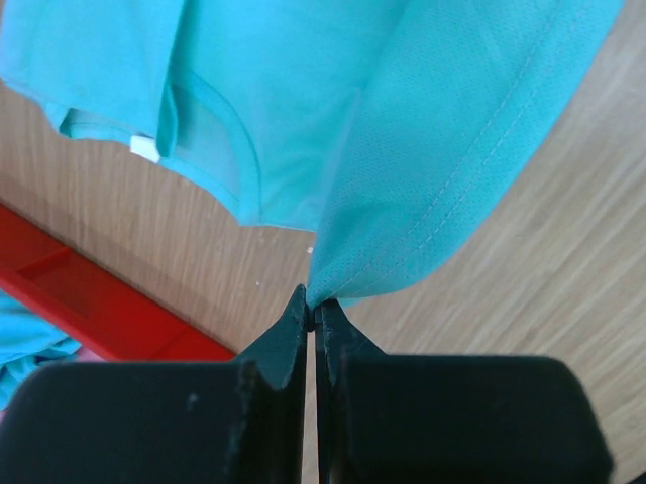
whether the surface at <409, 452> is farther from the viewer than the white label at <144, 147>
(a) No
(b) Yes
(a)

whether the surface at <142, 156> is farther from the viewer than the surface at <570, 360>
(a) Yes
(b) No
(a)

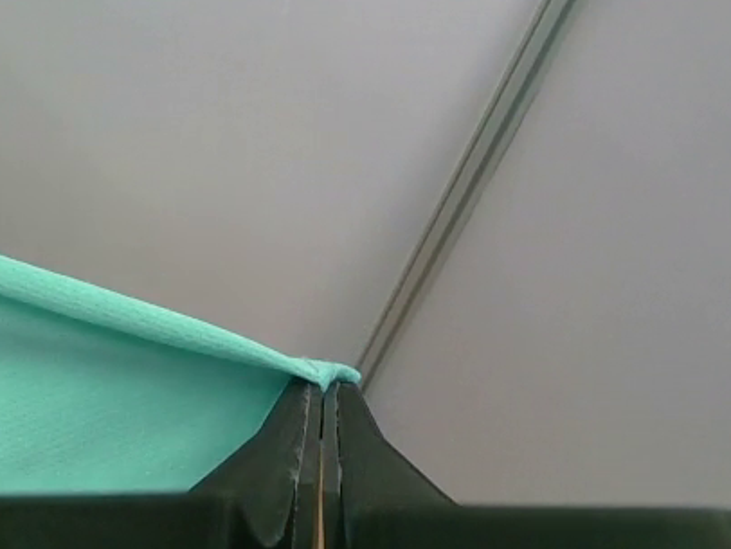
whether the surface at <17, 483> is farther from the viewer than the surface at <197, 234>
(a) Yes
(b) No
(b)

whether the surface at <501, 171> is farther from the viewer than the surface at <103, 438>
(a) Yes
(b) No
(a)

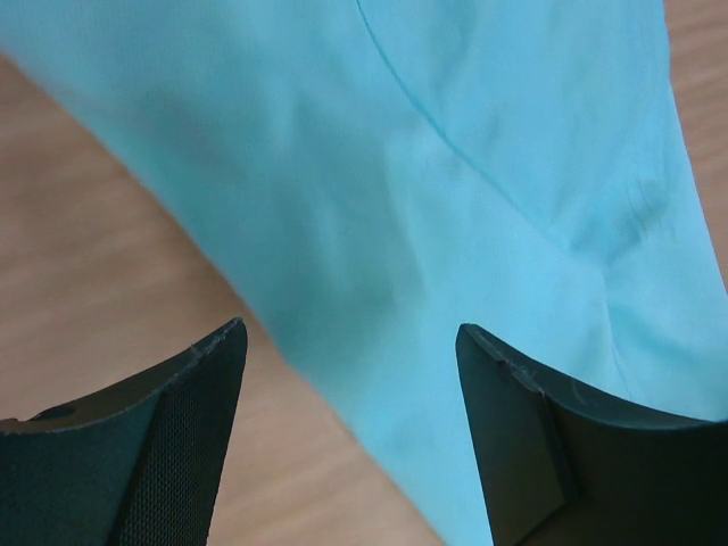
whether the surface at <32, 108> is farther from the viewer than the cloth at <455, 171>
(a) No
(b) Yes
(a)

whether the surface at <82, 24> is farther from the viewer than the surface at <569, 495>
(a) Yes
(b) No
(a)

